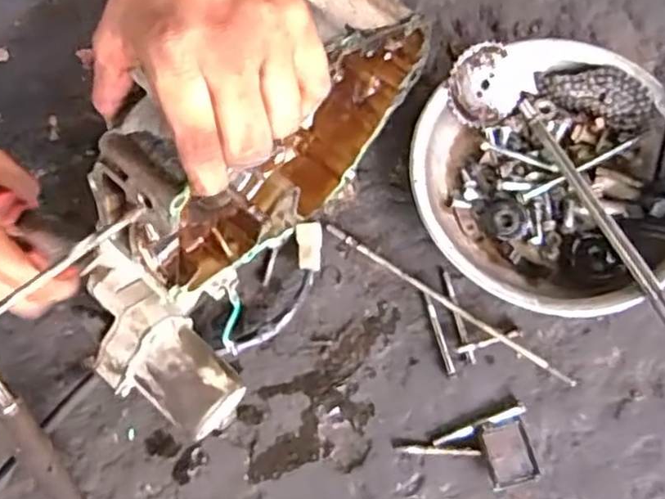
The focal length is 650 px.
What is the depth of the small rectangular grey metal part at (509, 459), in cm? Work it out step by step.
Opposite edges: (483, 422), (507, 490)
True span ≈ 5.0 cm
Apparent span = √((507 - 483)² + (490 - 422)²) = 72 px
Distance from the camera = focal length · true span / apparent span = 650 · 5.0 / 72 = 45.1 cm
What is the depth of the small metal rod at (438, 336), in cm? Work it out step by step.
Opposite edges: (427, 296), (453, 377)
True span ≈ 6.3 cm
Apparent span = √((453 - 427)² + (377 - 296)²) = 85 px
Distance from the camera = focal length · true span / apparent span = 650 · 6.3 / 85 = 48.2 cm
